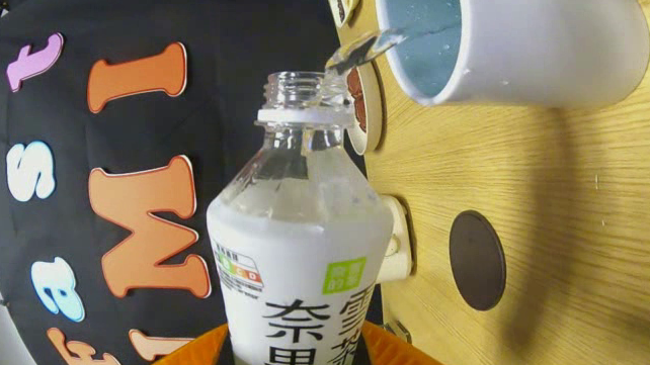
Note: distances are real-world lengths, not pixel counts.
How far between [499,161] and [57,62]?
1.142 metres

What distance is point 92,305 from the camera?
705mm

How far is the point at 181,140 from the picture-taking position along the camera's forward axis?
2.278ft

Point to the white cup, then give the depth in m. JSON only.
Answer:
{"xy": [529, 26], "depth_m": 0.065}

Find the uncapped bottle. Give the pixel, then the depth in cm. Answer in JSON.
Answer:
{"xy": [300, 266], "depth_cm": 8.3}

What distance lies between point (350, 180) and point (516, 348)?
0.829 feet

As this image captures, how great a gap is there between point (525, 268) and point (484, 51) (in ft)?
0.711

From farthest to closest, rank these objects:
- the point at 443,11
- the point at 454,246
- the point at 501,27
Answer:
the point at 454,246
the point at 443,11
the point at 501,27

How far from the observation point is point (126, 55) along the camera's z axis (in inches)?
27.72

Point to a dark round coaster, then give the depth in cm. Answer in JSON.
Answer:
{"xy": [477, 260], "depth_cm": 27.7}

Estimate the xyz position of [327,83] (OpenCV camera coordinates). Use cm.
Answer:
(0.1, -3.4, 9.5)

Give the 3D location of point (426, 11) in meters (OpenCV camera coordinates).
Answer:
(0.045, -0.082, 0.118)

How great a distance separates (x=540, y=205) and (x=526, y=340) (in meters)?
0.125

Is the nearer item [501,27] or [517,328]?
[501,27]

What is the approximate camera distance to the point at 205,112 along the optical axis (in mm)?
696

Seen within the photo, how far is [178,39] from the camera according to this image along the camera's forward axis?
703 millimetres

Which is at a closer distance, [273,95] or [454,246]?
[273,95]

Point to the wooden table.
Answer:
(608,235)

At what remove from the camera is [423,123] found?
36.1 centimetres

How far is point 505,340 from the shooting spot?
0.753 ft

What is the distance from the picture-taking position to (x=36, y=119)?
708mm
